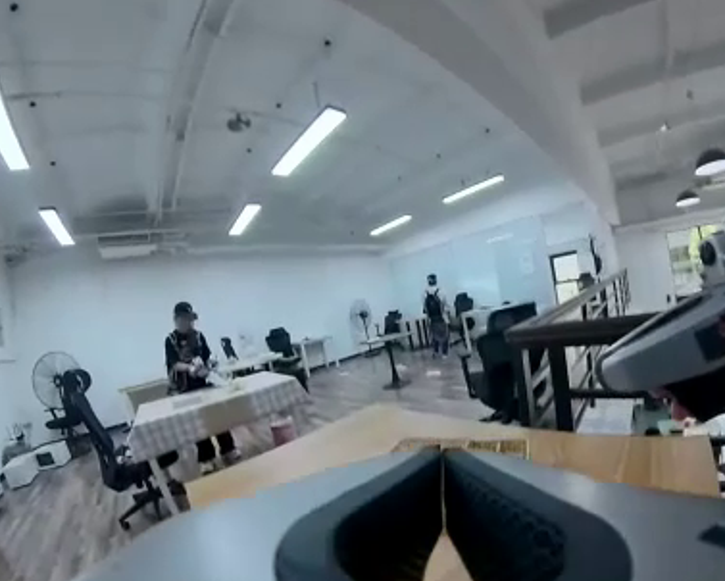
Q: Who's farther from the camera here, the spot at 658,108 or the spot at 416,222?
A: spot at 416,222
Q: What is the Euclidean distance between the spot at 447,556 and the spot at 493,116 in m?
A: 5.01
Q: How far is the spot at 493,116 from where the picture was taken in m?
A: 3.79
Q: camera to the spot at 450,274 distance pls
Use m.
A: 6.35
Q: Who is nearer to the camera, the spot at 191,420 or the spot at 447,556?
A: spot at 447,556
Q: The spot at 575,337 is how far from the camera in m?
A: 0.76
